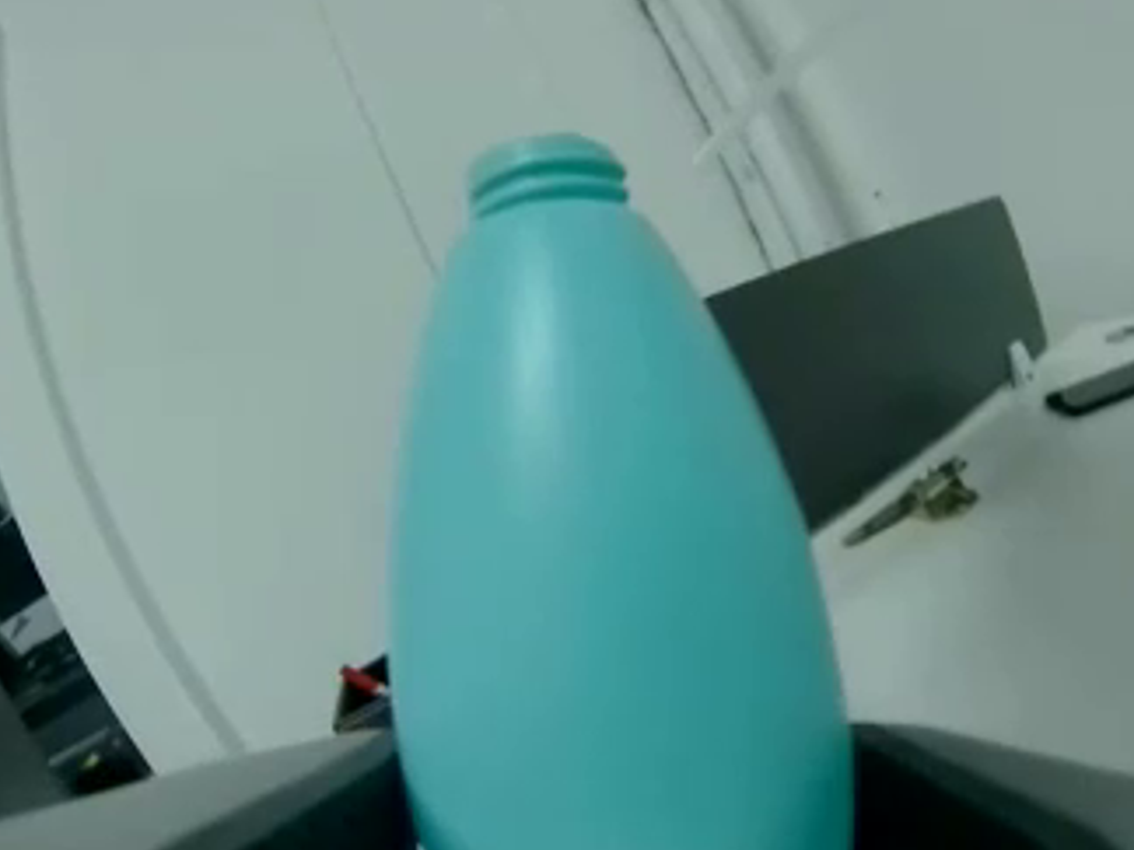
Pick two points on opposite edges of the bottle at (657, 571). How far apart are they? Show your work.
Real size ≈ 5.1 cm
Edges: (392, 625), (807, 542)
Size in pixels = √((807 − 392)² + (625 − 542)²) = 423 px
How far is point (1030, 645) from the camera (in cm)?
24.6
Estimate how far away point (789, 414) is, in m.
0.465
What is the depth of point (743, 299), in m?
0.441
